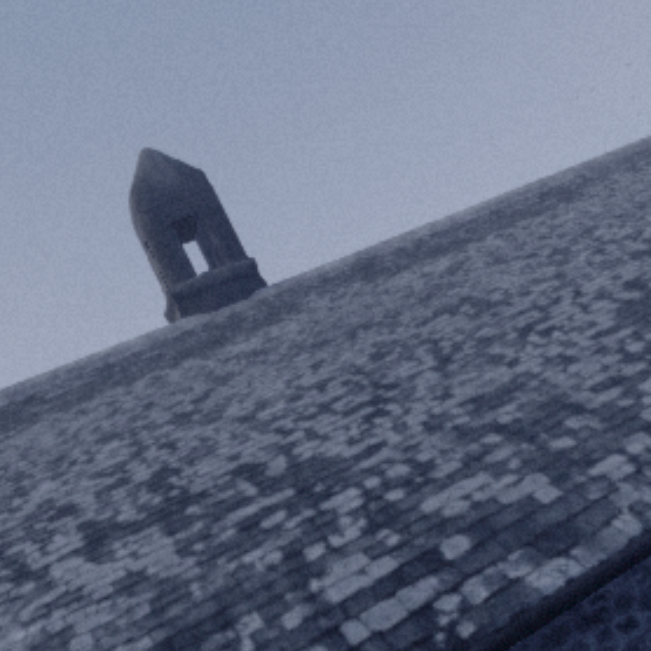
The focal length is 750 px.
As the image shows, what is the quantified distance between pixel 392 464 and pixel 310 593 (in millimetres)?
2156

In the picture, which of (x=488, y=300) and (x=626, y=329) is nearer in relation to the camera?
(x=626, y=329)

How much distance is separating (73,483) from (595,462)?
22.6ft

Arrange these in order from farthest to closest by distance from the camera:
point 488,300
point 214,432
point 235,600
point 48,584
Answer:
point 488,300
point 214,432
point 48,584
point 235,600

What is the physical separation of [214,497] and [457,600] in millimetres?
3509

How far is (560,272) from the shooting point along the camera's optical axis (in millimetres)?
13307

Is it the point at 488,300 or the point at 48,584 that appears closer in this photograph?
the point at 48,584

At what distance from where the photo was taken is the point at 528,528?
8011 millimetres

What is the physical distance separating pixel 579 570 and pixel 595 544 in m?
0.39

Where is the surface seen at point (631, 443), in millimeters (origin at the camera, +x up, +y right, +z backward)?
(-1374, 3581, -8852)

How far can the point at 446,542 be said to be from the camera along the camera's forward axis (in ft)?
26.5

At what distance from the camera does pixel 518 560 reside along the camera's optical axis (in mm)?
7652

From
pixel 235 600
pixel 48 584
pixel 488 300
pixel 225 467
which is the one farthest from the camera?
pixel 488 300

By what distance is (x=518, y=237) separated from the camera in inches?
599

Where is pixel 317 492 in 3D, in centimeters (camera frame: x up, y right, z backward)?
(-203, -10, -925)

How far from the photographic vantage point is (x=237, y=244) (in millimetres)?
15307

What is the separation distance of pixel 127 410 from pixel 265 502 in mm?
3865

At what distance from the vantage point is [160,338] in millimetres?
14086

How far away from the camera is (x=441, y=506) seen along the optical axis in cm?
856

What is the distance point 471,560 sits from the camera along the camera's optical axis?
7.78m

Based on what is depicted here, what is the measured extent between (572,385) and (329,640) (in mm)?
4910

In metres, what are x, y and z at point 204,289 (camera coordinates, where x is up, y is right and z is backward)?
(0.73, -2.37, -14.72)

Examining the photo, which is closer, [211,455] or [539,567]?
[539,567]
